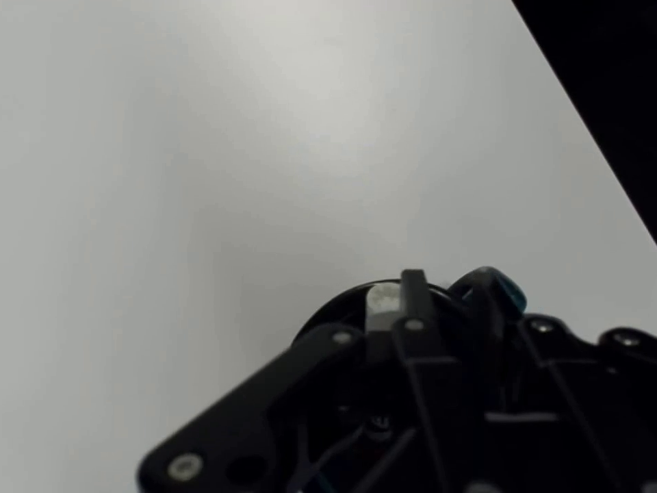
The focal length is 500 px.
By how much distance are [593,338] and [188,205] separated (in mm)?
261

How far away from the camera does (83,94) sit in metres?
0.323

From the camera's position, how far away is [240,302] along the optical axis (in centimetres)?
30.1

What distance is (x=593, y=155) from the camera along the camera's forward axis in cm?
32.0

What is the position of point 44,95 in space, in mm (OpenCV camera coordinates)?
(-176, -94, 323)

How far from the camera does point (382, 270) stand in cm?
30.5

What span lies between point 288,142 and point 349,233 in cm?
6.9

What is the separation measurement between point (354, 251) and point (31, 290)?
7.45 inches

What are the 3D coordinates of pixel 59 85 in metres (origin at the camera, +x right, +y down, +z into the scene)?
(-0.167, -0.101, 0.324)

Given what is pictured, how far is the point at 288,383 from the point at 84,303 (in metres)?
0.239

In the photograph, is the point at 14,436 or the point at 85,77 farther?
the point at 85,77

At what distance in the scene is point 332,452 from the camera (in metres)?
0.116

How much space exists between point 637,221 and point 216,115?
0.910ft

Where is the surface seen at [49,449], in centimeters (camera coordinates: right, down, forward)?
(-15.4, 11.3, 28.7)

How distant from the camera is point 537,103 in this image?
0.326 m

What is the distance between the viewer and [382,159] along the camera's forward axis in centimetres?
31.8

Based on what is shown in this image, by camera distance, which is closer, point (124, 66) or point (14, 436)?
point (14, 436)

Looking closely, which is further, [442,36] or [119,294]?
[442,36]

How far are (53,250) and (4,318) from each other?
4.6cm

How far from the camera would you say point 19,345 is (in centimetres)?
29.7

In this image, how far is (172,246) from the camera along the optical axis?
30.7cm
